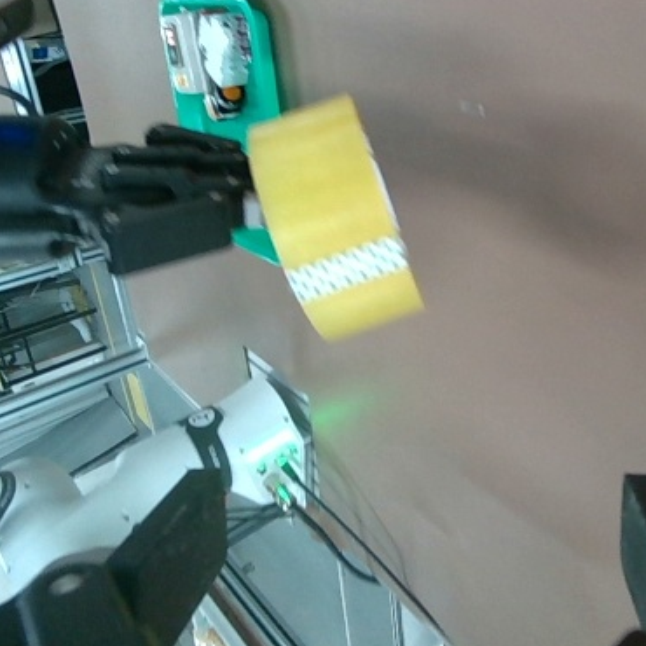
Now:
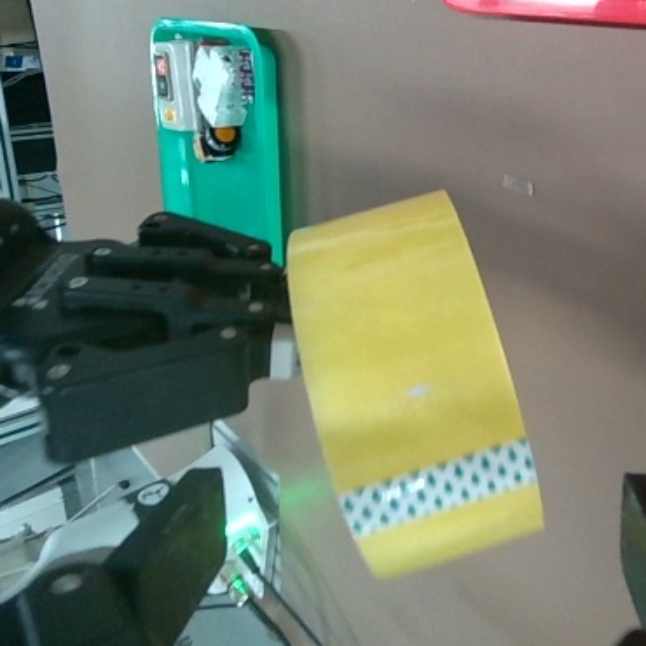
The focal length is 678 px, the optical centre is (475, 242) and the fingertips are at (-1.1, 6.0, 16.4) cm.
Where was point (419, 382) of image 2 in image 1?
[332, 208]
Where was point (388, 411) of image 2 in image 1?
[313, 225]
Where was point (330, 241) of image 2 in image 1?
[274, 130]
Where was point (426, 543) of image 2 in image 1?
[347, 308]
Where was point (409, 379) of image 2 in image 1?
[326, 207]
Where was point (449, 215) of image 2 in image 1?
[350, 108]
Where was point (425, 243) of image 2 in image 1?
[335, 126]
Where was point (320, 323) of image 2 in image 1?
[270, 179]
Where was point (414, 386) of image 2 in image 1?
[329, 211]
